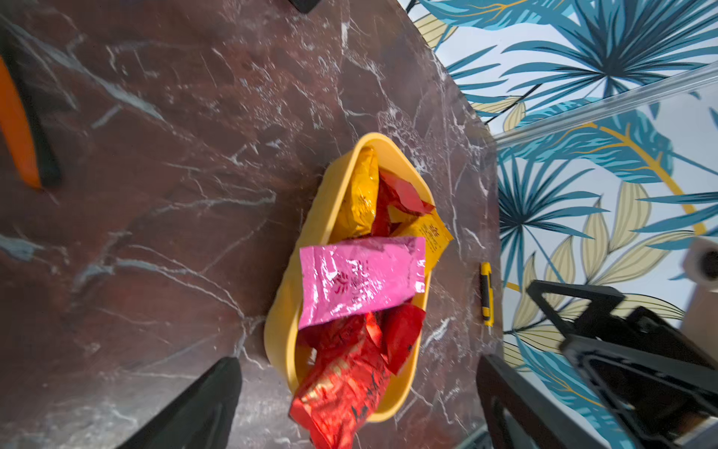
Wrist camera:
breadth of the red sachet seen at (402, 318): 2.7 centimetres
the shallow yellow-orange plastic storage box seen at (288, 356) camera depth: 16.8 centimetres
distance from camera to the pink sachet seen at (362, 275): 18.7 centimetres
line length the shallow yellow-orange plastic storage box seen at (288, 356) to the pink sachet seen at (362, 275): 7.1 centimetres
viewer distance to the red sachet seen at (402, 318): 21.7 centimetres
